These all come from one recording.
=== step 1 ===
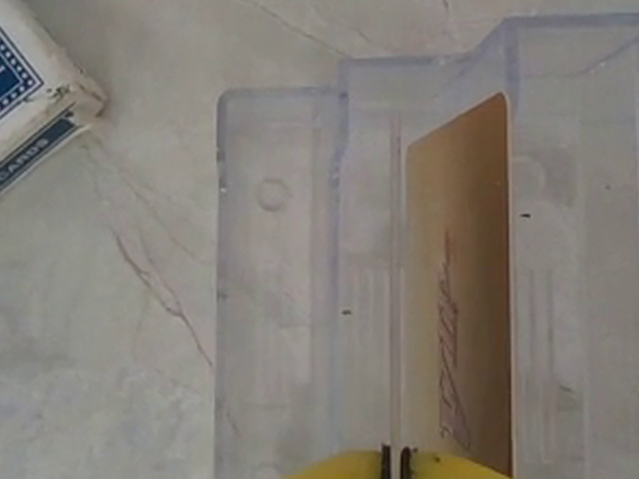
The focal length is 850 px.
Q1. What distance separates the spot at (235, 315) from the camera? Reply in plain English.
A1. That's 19.2 centimeters.

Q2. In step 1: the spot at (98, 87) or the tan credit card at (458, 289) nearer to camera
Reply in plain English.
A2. That's the tan credit card at (458, 289).

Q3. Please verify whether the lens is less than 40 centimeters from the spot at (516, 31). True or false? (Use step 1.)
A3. True.

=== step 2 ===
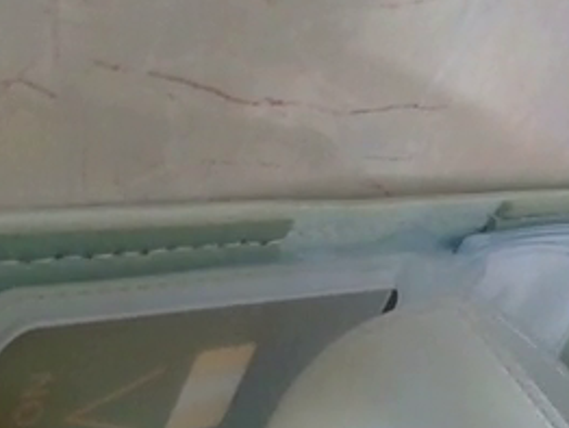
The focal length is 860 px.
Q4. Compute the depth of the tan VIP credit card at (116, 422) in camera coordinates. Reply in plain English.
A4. The tan VIP credit card at (116, 422) sits about 7.8 centimeters away.

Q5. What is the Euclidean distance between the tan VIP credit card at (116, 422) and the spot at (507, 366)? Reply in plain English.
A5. Straight line: 5.3 centimeters.

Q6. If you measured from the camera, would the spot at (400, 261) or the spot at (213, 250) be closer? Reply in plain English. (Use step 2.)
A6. I'd say the spot at (213, 250).

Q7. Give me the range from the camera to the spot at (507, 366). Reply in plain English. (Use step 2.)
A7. I'd estimate 10.8 centimeters.

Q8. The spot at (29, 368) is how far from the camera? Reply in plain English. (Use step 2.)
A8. Its depth is about 6.7 centimeters.

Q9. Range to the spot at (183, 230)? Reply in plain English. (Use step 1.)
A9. It's roughly 19.4 centimeters from the lens.

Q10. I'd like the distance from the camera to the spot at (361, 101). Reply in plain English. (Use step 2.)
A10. 9.1 centimeters or so.

